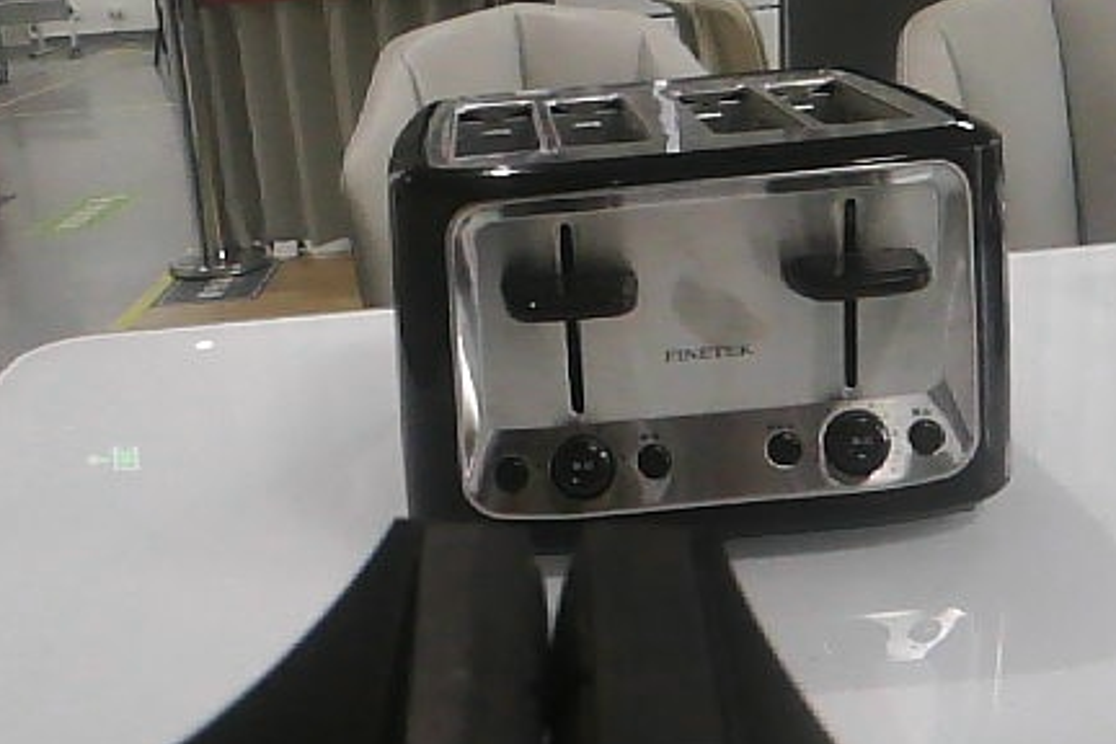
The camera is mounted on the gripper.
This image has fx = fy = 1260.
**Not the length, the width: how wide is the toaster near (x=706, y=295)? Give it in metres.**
It's about 0.247 m across.

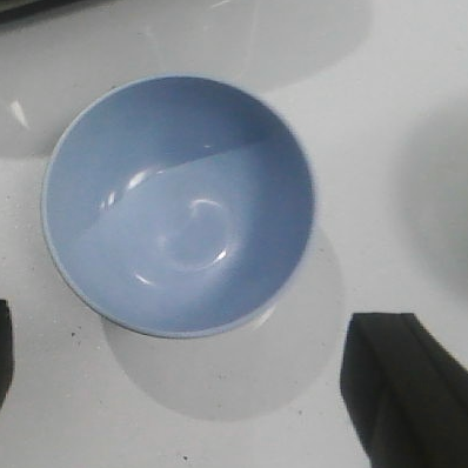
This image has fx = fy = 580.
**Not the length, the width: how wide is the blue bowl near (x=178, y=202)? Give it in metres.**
It's about 0.130 m across.

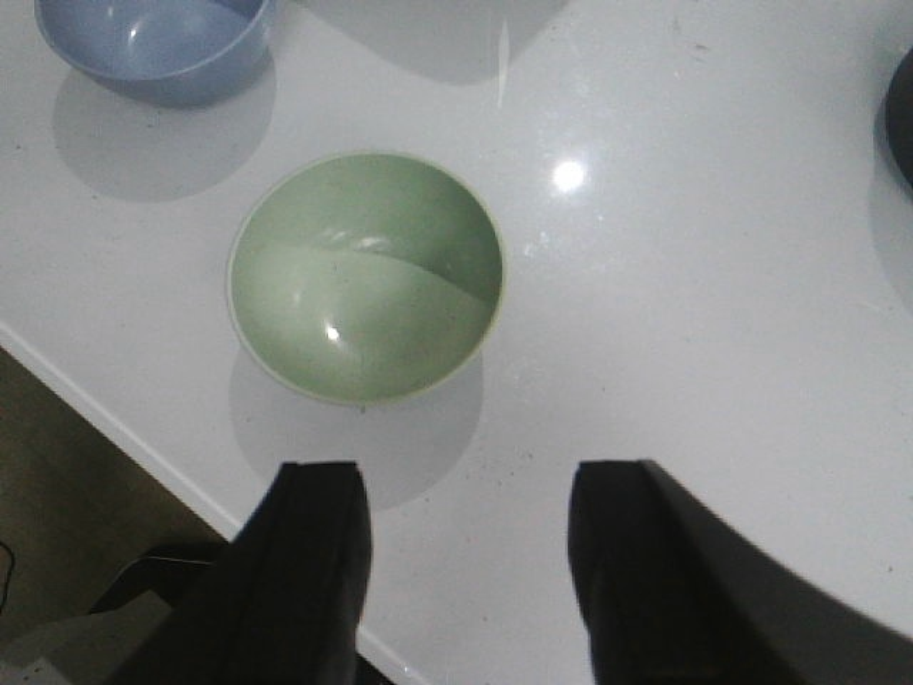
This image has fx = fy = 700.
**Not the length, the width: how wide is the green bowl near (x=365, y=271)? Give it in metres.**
It's about 0.131 m across.

